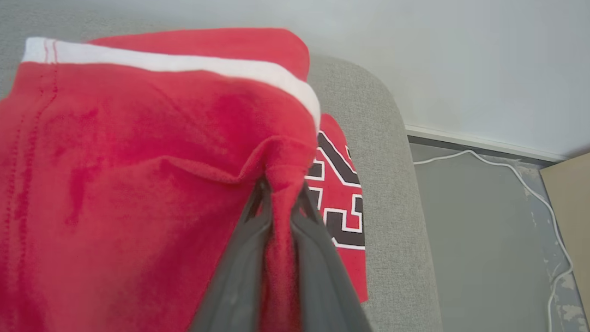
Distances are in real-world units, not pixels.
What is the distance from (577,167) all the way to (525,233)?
0.29 metres

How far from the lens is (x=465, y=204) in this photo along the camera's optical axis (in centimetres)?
88.0

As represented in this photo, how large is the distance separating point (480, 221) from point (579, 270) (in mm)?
378

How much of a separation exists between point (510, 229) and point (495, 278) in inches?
7.50

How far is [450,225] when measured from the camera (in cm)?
83.1

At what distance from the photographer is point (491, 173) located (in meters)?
0.96

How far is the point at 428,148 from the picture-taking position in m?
0.90

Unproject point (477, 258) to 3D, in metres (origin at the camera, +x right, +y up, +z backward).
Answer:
(0.549, -0.277, -0.822)

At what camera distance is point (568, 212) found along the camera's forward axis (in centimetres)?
91.7

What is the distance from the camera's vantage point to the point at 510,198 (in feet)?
3.11

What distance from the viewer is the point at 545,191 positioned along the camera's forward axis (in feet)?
3.30

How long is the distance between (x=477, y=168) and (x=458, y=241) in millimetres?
292

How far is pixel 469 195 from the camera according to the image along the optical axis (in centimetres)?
89.6

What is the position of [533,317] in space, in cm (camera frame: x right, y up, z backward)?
(70.8, -44.9, -79.9)
